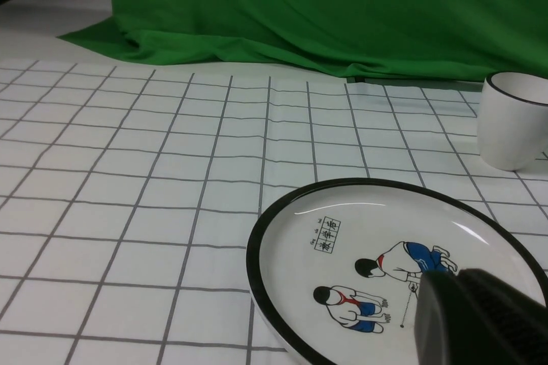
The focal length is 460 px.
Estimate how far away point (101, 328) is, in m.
0.257
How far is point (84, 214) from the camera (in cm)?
33.5
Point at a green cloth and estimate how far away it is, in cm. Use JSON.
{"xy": [257, 35], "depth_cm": 60.7}
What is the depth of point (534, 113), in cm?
38.1
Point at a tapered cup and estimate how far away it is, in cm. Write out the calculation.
Position in the image: (516, 127)
Edge pixels: (515, 170), (534, 75)
Span in the image = √((534 - 515)² + (170 - 75)²) = 97 px
Actual span ≈ 9.1 cm
Depth = focal length × actual span / span in the image = 460 × 9.1 / 97 = 43.2 cm
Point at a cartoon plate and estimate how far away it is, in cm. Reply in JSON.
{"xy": [298, 284], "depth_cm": 28.6}
